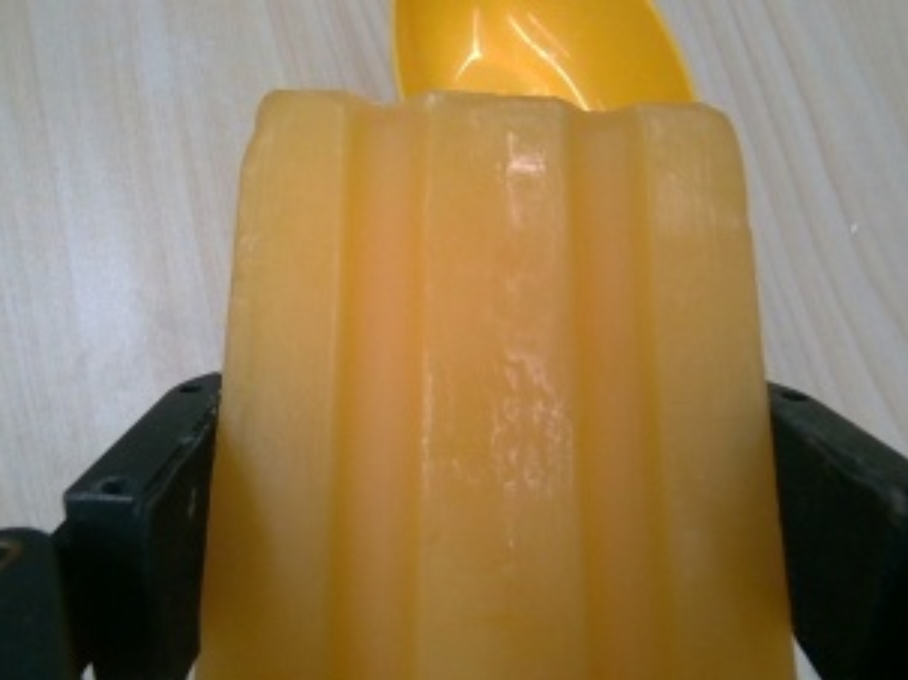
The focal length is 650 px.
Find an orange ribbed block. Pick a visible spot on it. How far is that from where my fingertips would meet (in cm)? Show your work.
Where the fingertips would meet: pixel (466, 409), depth ≈ 11.2 cm
Orange ribbed block: pixel (498, 555), depth ≈ 7.4 cm
Ahead = object depth - fingertip depth = 7.4 - 11.2 = -3.8 cm
Right of the fingertips ≈ 0.1 cm
Down from the fingertips ≈ 1.4 cm
Total distance = √(ahead² + right² + down²) = √((-3.8)² + 0.1² + 1.4²) = 4.1 cm
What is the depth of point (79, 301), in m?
0.210
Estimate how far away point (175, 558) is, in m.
0.070
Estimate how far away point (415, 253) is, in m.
0.081
